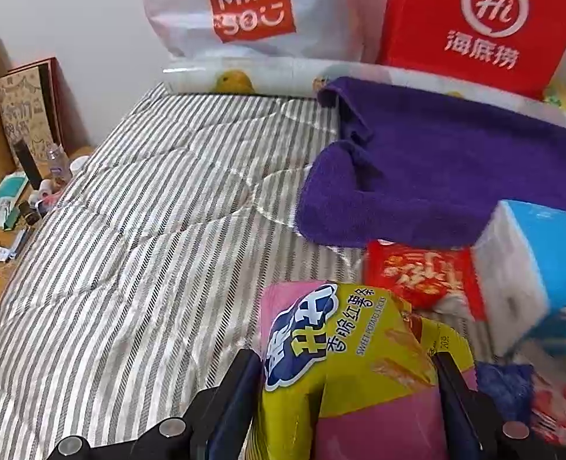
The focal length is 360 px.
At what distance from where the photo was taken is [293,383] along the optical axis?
0.085 meters

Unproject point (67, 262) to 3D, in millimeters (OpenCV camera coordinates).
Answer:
(-156, 18, 227)

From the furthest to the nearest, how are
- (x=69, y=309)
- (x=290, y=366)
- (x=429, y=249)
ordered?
(x=429, y=249) > (x=69, y=309) > (x=290, y=366)

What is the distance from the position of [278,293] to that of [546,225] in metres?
0.167

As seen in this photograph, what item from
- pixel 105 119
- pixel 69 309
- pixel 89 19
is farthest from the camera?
pixel 105 119

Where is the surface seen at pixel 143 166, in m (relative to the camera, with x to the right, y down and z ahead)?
(-0.125, -0.057, 0.304)

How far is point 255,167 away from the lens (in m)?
0.303

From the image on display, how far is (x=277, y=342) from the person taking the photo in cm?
10.3

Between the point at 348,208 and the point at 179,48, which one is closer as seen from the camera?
the point at 348,208

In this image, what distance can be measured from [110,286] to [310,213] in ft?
0.457

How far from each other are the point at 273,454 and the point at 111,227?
0.221 metres

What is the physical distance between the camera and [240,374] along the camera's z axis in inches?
3.71

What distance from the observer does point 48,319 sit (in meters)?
0.193

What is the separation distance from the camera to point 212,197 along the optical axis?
275 mm

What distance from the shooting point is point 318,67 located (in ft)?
1.205

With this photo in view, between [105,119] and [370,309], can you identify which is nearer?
[370,309]

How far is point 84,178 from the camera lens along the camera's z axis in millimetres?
295

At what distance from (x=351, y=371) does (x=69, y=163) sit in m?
0.651

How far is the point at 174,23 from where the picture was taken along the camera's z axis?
1.205ft

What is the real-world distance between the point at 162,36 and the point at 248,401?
0.433 metres

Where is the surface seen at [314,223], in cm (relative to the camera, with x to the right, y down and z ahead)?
(2.0, -0.4, 23.3)
